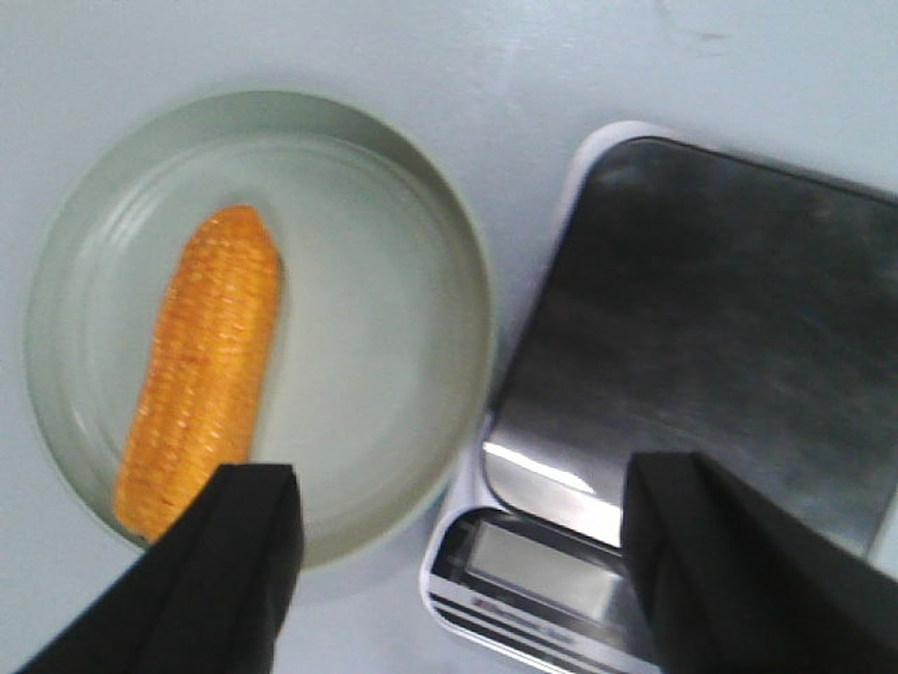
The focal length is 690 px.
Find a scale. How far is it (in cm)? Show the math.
Location: (716, 315)
Opposite edges: (514, 358), (888, 500)
Span in pixels = sqrt((888 - 514)**2 + (500 - 358)**2) = 400 px
Real span ~ 13.2 cm
Depth = focal length * real span / span in pixels = 690 * 13.2 / 400 = 22.8 cm
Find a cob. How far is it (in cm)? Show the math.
Location: (194, 417)
Opposite edges: (149, 360), (259, 388)
Span in pixels = sqrt((259 - 149)**2 + (388 - 360)**2) = 114 px
Real span ~ 4.2 cm
Depth = focal length * real span / span in pixels = 690 * 4.2 / 114 = 25.4 cm
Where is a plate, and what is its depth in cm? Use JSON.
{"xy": [379, 379], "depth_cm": 28.9}
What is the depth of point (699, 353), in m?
0.240
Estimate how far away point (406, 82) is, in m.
0.291
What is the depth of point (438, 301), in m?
0.282
